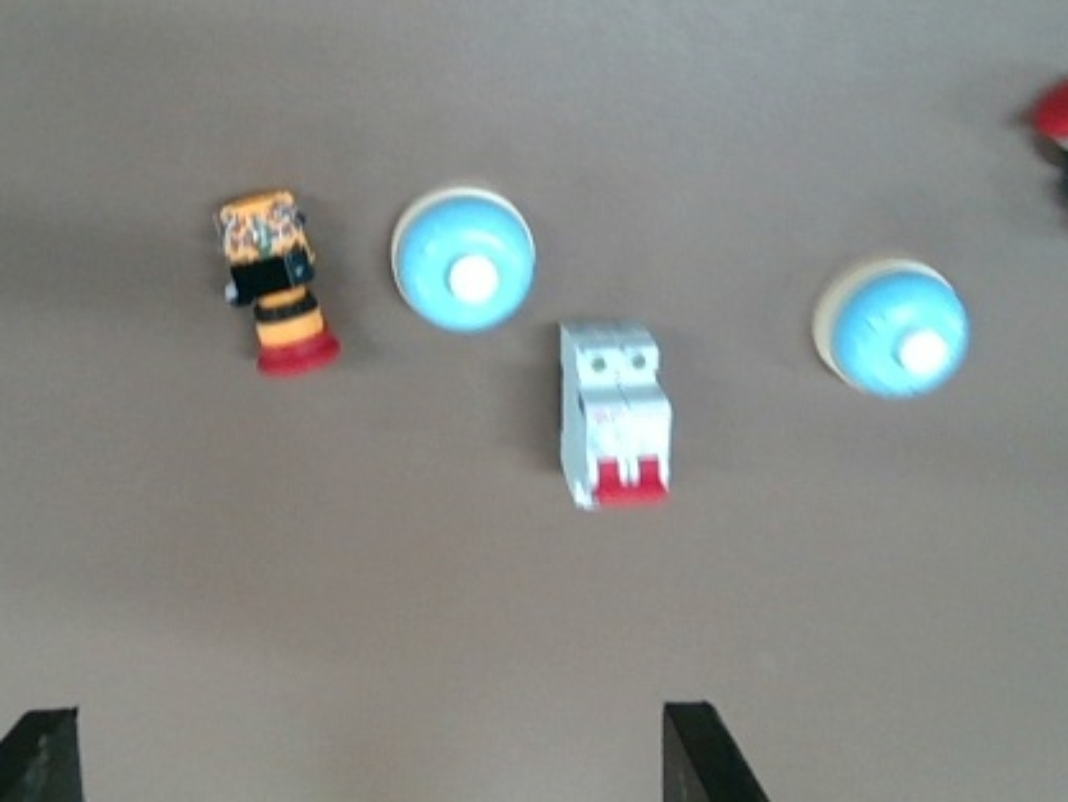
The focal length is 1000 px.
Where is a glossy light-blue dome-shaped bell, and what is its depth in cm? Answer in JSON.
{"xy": [887, 326], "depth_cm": 43.7}
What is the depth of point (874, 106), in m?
0.436
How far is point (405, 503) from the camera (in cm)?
49.7
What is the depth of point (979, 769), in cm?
57.9
